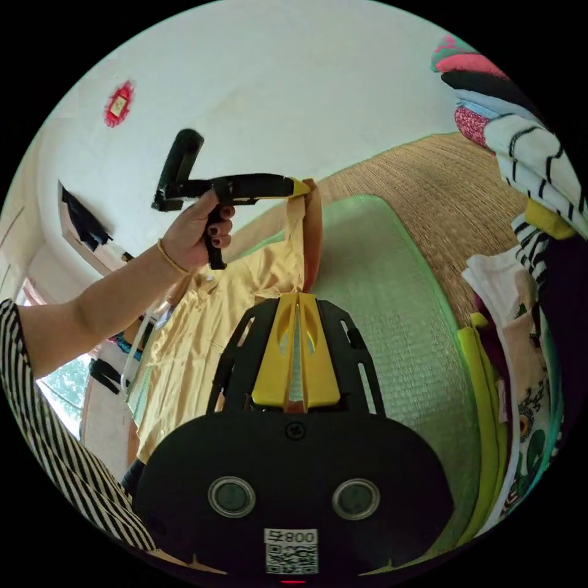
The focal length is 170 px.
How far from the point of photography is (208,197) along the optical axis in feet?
0.486

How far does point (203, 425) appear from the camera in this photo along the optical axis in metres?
0.042

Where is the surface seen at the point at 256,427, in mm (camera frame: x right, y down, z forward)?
(-13, 41, 44)

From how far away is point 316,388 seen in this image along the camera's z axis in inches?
2.47

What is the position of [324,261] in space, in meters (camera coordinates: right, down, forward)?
(0.045, -0.058, 0.273)

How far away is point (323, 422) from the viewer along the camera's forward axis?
4.6cm

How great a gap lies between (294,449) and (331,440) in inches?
0.45

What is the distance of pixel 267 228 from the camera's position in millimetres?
505

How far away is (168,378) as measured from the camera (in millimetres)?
337

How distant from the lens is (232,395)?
0.058 metres

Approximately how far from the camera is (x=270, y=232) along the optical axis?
0.469 metres

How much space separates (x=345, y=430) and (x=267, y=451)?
25 millimetres

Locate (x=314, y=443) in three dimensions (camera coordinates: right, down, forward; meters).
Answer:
(0.005, 0.044, 0.041)

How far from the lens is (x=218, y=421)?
0.145 ft
